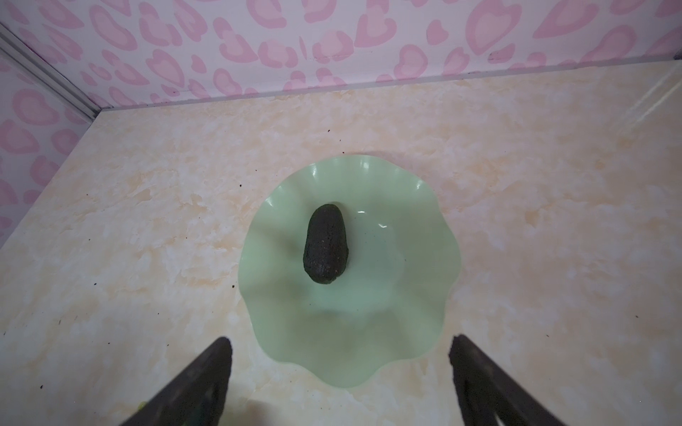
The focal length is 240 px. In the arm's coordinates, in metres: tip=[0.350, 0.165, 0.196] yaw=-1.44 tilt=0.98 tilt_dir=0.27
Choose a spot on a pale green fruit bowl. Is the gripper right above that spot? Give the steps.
Pale green fruit bowl: at (358, 323)
Going straight down, the gripper lands at: (367, 350)
Gap right in the image ≈ -0.013 m
Gap up in the image ≈ 0.026 m
Image right, in the arm's axes = (cos(yaw), sin(yaw)) = (cos(-1.44), sin(-1.44)) = (0.130, -0.991)
Image up, in the arm's axes = (-sin(yaw), cos(yaw)) = (0.991, 0.130)
Move = gap right × image right + gap up × image up = -0.013 × (0.130, -0.991) + 0.026 × (0.991, 0.130) = (0.024, 0.016) m
Target = tip + move = (0.350, 0.165) + (0.024, 0.016) = (0.374, 0.181) m
Length of the move = √(0.024² + 0.016²) = 0.029 m
Lined up (within 0.02 m)? 0.029 ≥ 0.02, so no
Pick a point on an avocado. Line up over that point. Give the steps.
Avocado: at (325, 253)
Going straight down, the gripper lands at: (367, 350)
Gap right in the image ≈ -0.040 m
Gap up in the image ≈ 0.088 m
Image right, in the arm's axes = (cos(yaw), sin(yaw)) = (cos(-1.44), sin(-1.44)) = (0.130, -0.991)
Image up, in the arm's axes = (-sin(yaw), cos(yaw)) = (0.991, 0.130)
Move = gap right × image right + gap up × image up = -0.040 × (0.130, -0.991) + 0.088 × (0.991, 0.130) = (0.082, 0.051) m
Target = tip + move = (0.350, 0.165) + (0.082, 0.051) = (0.432, 0.216) m
Length of the move = √(0.082² + 0.051²) = 0.097 m
Already lined up (within 0.02 m)? 0.097 ≥ 0.02, so no
